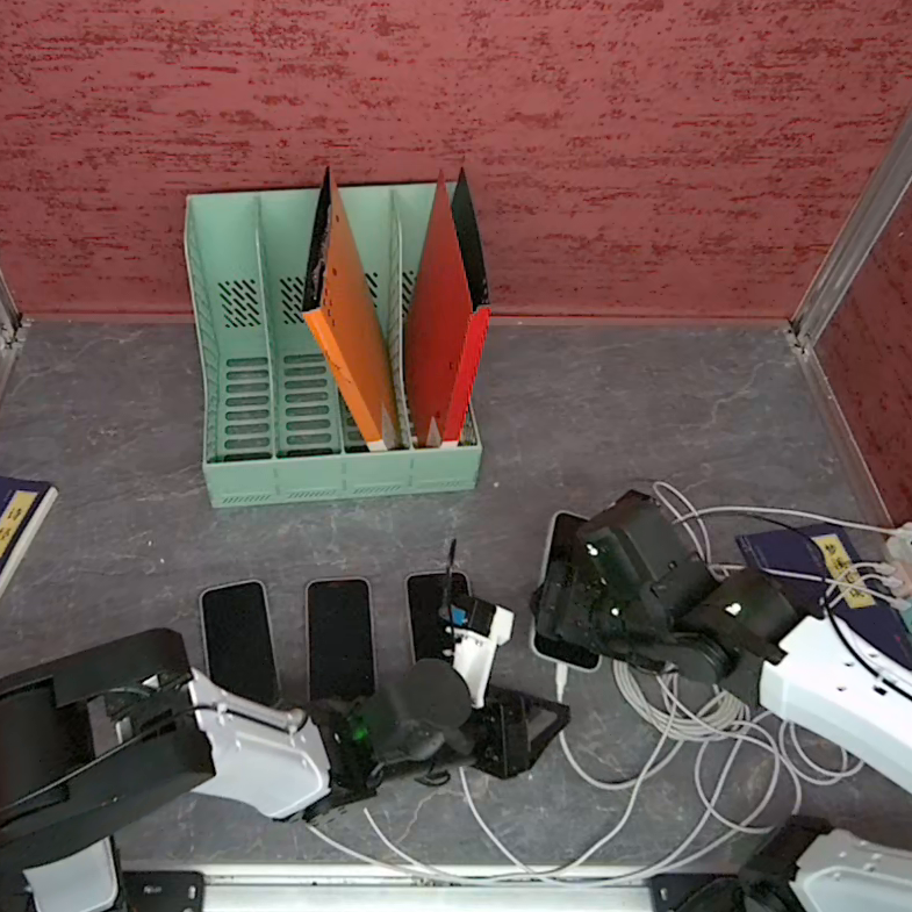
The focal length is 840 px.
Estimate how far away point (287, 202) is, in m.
0.994
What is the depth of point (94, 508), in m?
1.036
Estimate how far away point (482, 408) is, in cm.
114.2
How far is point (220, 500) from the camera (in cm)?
101.9
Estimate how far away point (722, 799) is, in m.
0.821
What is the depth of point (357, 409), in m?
0.926
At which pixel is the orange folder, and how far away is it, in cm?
(343, 320), 85.8 cm
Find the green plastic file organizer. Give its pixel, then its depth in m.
(280, 425), 1.112 m
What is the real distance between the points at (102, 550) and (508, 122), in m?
0.705
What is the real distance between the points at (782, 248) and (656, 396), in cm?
27.7
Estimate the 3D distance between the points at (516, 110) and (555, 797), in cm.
75.5
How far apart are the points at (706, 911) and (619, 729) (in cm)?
17.1
